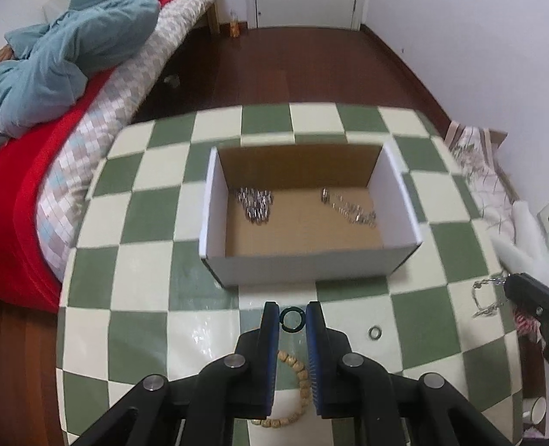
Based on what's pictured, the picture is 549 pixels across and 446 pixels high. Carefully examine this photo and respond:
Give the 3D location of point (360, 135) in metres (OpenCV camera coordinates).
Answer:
(0.125, -0.132, 0.363)

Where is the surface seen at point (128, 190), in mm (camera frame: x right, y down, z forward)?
(-202, -48, 325)

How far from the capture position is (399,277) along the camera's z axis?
253 millimetres

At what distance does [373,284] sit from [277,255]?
0.390 ft

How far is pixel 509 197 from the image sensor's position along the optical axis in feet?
1.983

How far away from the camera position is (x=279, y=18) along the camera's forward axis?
169.1 cm

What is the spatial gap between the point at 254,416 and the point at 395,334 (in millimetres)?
211

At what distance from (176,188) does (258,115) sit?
172 millimetres

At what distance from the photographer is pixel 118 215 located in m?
0.305

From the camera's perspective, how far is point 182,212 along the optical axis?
302 millimetres

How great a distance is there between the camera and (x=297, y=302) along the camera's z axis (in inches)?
9.64

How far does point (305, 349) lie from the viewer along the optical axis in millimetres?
222

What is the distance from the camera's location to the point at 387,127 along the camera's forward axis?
0.375 m

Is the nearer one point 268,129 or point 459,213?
point 459,213

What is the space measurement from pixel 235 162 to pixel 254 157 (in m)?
0.021

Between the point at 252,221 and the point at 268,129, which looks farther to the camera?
the point at 268,129

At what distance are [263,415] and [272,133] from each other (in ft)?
1.172

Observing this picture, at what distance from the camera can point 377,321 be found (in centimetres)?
23.1

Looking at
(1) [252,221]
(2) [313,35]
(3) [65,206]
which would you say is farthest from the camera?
(2) [313,35]

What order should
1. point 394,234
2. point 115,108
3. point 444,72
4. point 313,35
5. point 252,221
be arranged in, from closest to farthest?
point 394,234 < point 252,221 < point 115,108 < point 444,72 < point 313,35

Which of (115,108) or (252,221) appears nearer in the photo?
(252,221)

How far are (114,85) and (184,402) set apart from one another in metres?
0.673

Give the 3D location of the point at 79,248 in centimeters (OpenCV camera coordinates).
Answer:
(-26.1, 2.8, 28.2)
